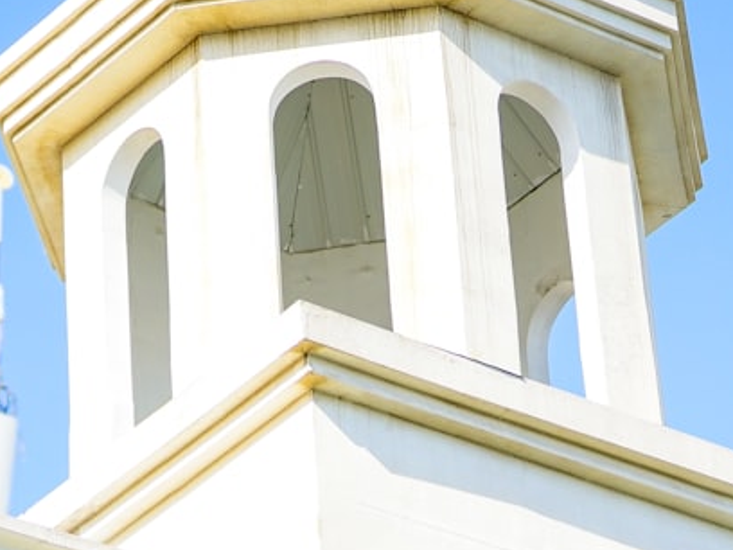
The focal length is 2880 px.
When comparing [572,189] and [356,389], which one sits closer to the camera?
[356,389]

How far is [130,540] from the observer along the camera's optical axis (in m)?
10.6

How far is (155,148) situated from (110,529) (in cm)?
252

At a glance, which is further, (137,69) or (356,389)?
(137,69)

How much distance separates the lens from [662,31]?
1211cm

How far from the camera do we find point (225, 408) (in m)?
10.0

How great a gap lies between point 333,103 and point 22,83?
7.94 feet

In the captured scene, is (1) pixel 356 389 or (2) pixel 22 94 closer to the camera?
(1) pixel 356 389

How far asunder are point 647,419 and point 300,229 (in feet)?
12.4

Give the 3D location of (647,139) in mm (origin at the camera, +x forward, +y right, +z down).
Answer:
(12443, 1216, -586)

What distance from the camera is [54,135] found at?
486 inches

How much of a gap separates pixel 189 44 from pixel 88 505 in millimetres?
2083

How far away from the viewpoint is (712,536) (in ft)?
35.3

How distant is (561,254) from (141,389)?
253 centimetres

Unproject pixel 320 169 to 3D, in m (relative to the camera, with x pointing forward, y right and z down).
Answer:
(14.58, -0.23, -0.53)

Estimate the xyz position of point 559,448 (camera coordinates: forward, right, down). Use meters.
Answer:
(10.33, 0.69, 0.62)

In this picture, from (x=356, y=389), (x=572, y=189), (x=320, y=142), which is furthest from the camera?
(x=320, y=142)

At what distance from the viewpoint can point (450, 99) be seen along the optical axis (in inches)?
449

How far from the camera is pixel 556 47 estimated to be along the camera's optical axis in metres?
12.0

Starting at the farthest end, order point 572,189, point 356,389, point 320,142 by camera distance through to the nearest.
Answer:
point 320,142, point 572,189, point 356,389

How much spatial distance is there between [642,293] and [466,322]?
1.13 meters

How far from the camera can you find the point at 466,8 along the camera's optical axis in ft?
38.1

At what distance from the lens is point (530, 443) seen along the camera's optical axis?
10.3m
